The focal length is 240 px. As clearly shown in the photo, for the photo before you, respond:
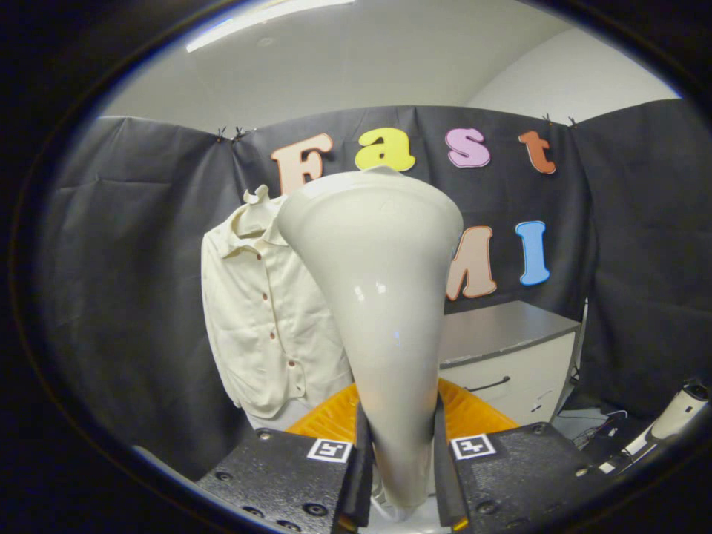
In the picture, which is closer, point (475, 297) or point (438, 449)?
point (438, 449)

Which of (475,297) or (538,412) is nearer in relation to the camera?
(538,412)

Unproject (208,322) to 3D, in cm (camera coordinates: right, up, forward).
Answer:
(-40.8, -16.0, 53.6)

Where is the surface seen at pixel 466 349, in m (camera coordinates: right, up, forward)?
(0.206, -0.185, 0.398)

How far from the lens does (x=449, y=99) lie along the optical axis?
1595mm

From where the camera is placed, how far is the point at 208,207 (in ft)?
2.566

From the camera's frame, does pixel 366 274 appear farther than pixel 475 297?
No

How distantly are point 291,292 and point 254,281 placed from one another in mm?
96

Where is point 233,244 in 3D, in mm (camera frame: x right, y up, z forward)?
(-293, 61, 507)

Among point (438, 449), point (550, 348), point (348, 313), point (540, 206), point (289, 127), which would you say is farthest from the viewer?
point (289, 127)

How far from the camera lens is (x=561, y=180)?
690 mm

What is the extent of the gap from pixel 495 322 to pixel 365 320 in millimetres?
540

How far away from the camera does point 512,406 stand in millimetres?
357

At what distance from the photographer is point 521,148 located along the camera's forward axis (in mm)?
727

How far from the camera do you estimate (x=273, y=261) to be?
0.505 metres

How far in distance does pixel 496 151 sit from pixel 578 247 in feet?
1.956

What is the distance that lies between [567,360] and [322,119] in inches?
51.33

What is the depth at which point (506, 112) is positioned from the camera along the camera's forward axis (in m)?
0.734

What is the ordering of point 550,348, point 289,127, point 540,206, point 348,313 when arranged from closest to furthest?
point 348,313, point 550,348, point 540,206, point 289,127

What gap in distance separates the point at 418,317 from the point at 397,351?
0.018 m

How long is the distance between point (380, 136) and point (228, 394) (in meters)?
1.168

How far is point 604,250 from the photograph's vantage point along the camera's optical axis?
605 mm

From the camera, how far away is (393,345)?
3.58 inches
